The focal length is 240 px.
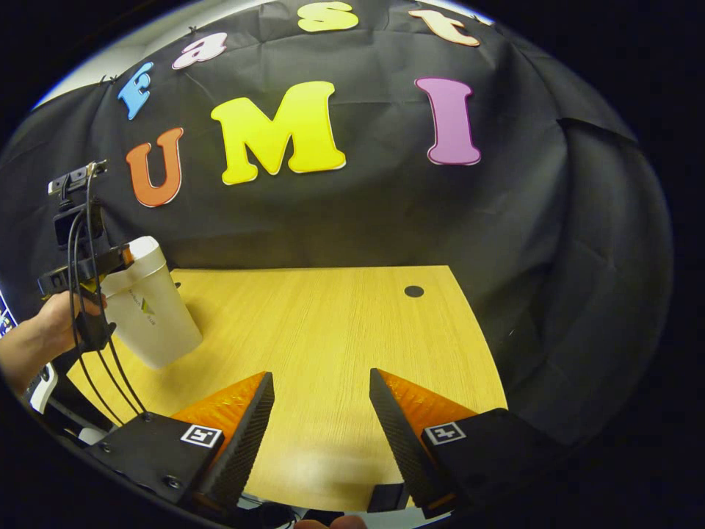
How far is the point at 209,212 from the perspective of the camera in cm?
60.3

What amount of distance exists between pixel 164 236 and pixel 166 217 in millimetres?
90

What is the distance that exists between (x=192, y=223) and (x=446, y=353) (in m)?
0.816

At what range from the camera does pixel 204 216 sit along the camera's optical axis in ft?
1.995

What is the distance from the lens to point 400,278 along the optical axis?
26.54 inches

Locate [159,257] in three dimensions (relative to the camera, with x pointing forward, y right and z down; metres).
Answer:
(0.336, -0.367, -0.019)

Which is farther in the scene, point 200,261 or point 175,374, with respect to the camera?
point 200,261

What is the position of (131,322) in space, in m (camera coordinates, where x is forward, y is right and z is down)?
(0.287, -0.425, 0.129)

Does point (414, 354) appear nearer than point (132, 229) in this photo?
Yes

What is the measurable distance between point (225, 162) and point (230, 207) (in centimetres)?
15.7

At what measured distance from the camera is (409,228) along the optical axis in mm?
621

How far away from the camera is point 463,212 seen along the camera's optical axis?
57.2 centimetres

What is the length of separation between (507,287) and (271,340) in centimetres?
73.6

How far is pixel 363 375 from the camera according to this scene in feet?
1.252

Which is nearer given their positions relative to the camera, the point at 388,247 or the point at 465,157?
the point at 465,157

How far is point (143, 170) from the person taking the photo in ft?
1.645

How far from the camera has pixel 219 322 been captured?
51.5 centimetres
